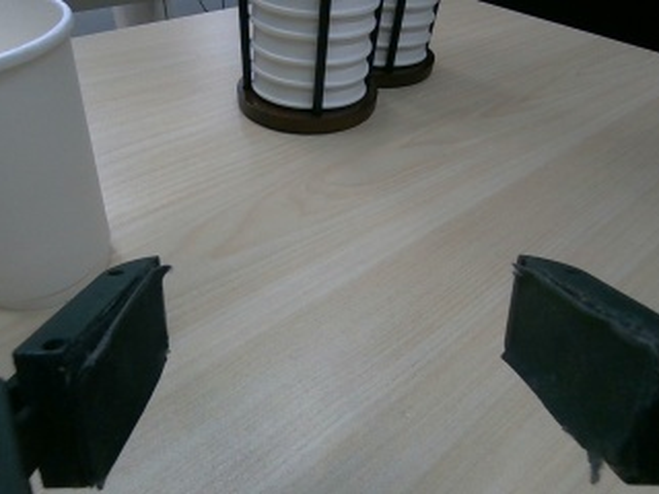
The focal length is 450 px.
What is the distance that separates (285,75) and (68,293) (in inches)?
7.35

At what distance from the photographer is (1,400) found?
55 millimetres

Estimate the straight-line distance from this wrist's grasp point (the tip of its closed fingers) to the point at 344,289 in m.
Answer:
0.094

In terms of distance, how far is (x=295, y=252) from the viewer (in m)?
0.223

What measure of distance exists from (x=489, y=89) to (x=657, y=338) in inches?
13.67

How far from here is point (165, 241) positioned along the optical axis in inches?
8.74

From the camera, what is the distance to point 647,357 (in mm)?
66

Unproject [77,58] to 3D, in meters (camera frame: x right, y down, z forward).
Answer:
(-0.219, -0.163, 0.373)

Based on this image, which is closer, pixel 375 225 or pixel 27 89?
pixel 27 89

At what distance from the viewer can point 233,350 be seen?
0.589 ft

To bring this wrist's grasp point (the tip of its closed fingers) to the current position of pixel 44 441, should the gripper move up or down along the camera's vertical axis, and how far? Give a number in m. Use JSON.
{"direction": "down", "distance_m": 0.020}

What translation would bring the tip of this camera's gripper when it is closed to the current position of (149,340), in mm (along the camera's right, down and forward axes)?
(-38, 11, -28)

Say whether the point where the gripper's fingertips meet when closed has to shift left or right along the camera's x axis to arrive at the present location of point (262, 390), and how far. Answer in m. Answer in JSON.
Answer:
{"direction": "left", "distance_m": 0.028}

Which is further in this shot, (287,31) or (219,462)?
(287,31)

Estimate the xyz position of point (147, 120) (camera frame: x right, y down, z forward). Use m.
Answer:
(-0.128, -0.089, 0.306)

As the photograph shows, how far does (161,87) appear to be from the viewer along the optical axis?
0.342m

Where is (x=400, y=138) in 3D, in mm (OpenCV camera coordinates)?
(48, -73, 308)

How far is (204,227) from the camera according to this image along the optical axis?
0.760 feet

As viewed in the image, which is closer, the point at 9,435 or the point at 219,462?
the point at 9,435

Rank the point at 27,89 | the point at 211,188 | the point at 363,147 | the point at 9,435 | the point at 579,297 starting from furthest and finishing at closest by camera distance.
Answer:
the point at 363,147 → the point at 211,188 → the point at 27,89 → the point at 579,297 → the point at 9,435

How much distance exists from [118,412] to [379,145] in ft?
0.841

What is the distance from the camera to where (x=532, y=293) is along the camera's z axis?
0.092 metres

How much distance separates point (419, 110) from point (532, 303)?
0.902 ft

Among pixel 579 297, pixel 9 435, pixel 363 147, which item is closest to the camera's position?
pixel 9 435

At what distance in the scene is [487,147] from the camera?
0.307 m

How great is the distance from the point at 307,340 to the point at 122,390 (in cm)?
11.6

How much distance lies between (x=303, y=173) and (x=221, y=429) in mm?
160
